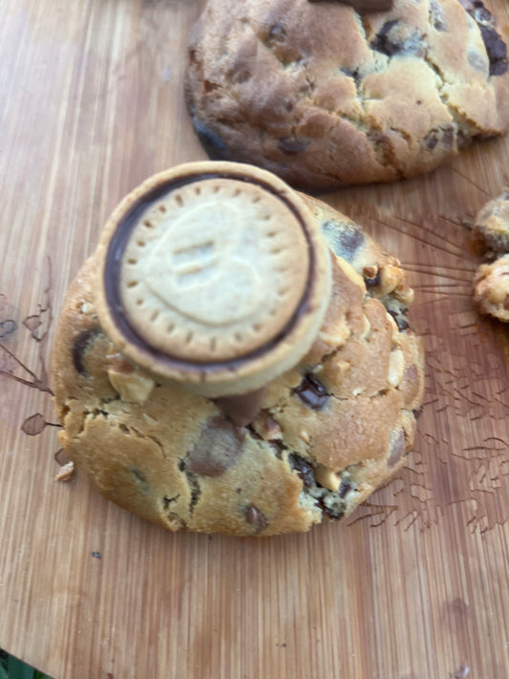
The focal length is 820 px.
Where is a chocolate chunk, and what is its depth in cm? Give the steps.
Location: (215, 448)
Edge pixels: (194, 473), (235, 426)
Span in pixels = √((235 - 194)² + (473 - 426)²) = 62 px
True span ≈ 1.5 cm
Depth = focal length × true span / span in pixels = 820 × 1.5 / 62 = 19.8 cm
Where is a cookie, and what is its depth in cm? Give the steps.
Location: (264, 426)
Edge pixels: (60, 437), (421, 369)
Span in pixels = √((421 - 60)² + (437 - 369)²) = 367 px
True span ≈ 8.9 cm
Depth = focal length × true span / span in pixels = 820 × 8.9 / 367 = 19.9 cm
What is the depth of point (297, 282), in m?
0.157
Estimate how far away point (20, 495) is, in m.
0.227
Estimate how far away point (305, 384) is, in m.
0.192
